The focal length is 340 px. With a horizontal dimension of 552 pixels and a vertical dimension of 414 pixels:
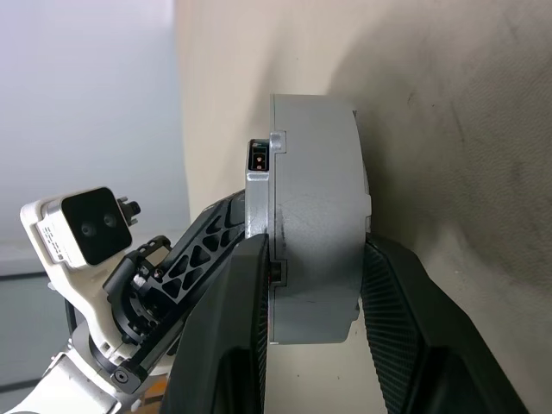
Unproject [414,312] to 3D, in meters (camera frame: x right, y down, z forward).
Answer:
(0.027, 0.020, 0.064)

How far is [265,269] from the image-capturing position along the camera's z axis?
0.250ft

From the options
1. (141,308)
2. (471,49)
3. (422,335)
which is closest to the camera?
(422,335)

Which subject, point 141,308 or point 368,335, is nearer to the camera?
point 368,335

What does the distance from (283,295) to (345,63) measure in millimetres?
97

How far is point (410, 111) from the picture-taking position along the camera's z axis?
0.106 m

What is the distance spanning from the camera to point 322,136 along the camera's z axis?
0.319ft

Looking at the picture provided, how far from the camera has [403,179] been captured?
11.2 centimetres

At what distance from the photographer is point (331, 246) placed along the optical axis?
3.48 inches

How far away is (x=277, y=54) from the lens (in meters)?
0.202

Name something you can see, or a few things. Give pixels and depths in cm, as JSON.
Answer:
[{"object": "assembled motor housing", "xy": [315, 216], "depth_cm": 8.9}]

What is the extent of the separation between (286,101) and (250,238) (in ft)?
0.152

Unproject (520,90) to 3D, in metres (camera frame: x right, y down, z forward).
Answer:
(0.055, -0.026, 0.074)

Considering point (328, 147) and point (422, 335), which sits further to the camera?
point (328, 147)

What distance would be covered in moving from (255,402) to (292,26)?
0.176m

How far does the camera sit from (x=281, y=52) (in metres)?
0.197

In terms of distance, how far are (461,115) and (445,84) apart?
1.0 centimetres

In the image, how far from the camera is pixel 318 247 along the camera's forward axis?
0.089 metres
